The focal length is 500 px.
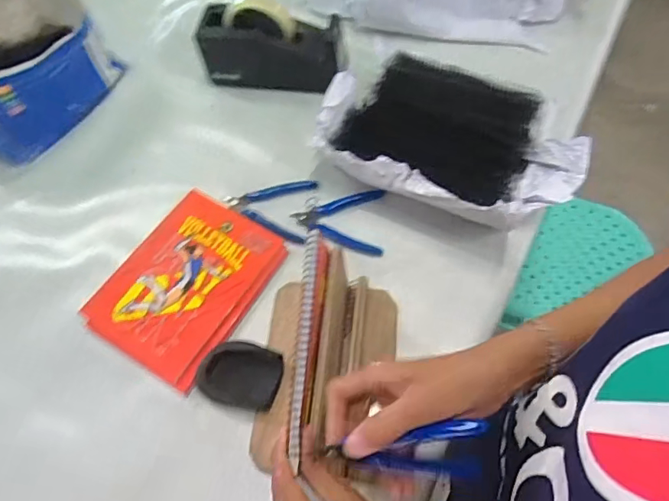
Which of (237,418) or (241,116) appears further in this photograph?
(241,116)

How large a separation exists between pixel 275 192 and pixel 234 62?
203 mm

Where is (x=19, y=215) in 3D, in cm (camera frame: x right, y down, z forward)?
(-38.5, -4.4, 61.8)

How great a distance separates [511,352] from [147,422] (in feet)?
1.255

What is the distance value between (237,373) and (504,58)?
560 millimetres

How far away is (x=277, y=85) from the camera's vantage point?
0.703 meters

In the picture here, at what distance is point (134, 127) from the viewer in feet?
2.257

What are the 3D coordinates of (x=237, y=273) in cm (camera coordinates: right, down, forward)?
(-11.3, 2.5, 58.6)

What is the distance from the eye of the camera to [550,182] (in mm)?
586

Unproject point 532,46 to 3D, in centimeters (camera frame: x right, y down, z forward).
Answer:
(29.1, -30.1, 71.6)

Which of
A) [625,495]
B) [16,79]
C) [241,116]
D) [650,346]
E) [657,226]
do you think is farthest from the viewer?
[657,226]

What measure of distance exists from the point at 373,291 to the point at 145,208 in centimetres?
30.8

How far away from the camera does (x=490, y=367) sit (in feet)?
1.151

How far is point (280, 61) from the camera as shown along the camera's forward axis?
67.5cm

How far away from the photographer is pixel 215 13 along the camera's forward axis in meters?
0.663

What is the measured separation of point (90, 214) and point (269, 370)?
309 mm

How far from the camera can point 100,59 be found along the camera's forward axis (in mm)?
669

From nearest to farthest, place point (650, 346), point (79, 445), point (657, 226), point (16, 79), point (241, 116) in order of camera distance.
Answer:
point (650, 346), point (79, 445), point (16, 79), point (241, 116), point (657, 226)

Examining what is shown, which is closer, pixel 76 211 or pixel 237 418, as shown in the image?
pixel 237 418

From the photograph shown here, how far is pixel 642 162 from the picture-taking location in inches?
68.09

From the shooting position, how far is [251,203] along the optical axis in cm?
63.5

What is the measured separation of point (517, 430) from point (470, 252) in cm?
25.7
